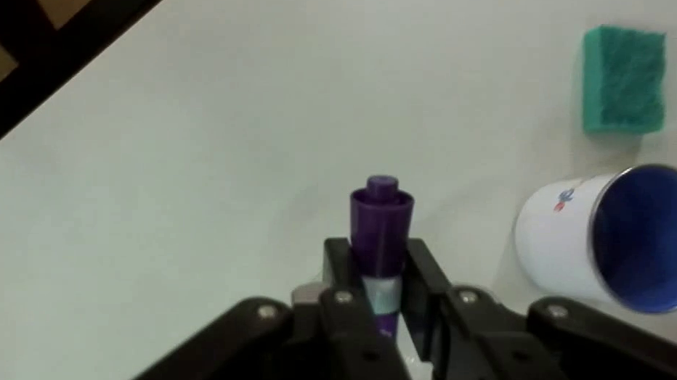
1. Width of the purple cap at pixel (379, 203) please. (Unit: cm) Answer in JSON.
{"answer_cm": 1.7}
2. How broad is the green sponge at pixel (625, 51) (cm)? Answer in JSON.
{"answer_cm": 6.5}
3. Please tell me the depth of the purple cap at pixel (379, 203) as seen from the camera. (Unit: cm) Answer in JSON.
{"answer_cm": 15.9}
4. Please estimate the real-world length of the purple cap at pixel (379, 203), taking its longest visible dimension. (Unit: cm) Answer in JSON.
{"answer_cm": 3.1}
